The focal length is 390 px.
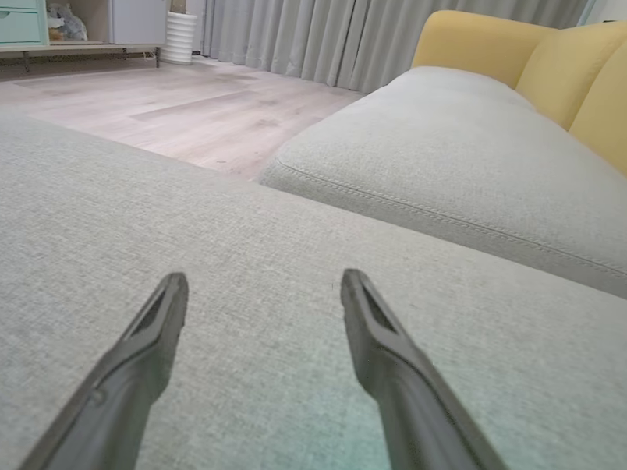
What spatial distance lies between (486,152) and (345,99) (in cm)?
256.3

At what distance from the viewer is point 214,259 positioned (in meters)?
0.174

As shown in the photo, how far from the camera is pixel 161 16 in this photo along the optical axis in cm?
257.0

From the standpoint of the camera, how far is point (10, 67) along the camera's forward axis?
198.0 centimetres

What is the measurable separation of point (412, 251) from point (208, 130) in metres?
1.572

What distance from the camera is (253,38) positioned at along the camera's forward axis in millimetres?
3499

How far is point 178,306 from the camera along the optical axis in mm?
94

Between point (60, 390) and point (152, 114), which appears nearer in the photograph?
point (60, 390)

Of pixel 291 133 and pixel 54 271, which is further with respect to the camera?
pixel 291 133

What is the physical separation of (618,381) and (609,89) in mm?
1222

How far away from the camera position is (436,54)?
2.488m

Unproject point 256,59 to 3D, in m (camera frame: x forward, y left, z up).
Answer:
(3.558, 0.525, 1.616)

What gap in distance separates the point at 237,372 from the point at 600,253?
1.406 ft

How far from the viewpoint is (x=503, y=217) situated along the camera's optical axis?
43.6 centimetres

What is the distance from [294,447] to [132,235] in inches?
4.90

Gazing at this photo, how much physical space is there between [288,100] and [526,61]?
134.8 cm

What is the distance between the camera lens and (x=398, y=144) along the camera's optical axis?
0.534m

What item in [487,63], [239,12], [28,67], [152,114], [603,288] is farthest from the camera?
[239,12]

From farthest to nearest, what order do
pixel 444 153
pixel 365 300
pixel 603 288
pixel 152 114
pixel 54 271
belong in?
pixel 152 114 > pixel 444 153 > pixel 603 288 > pixel 54 271 > pixel 365 300

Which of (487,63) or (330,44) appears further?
(330,44)

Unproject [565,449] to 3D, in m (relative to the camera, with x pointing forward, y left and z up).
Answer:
(0.128, -0.080, -0.069)

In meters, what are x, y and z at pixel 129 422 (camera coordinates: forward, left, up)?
(0.064, 0.033, -0.034)

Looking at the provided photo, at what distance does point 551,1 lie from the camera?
114.00 inches
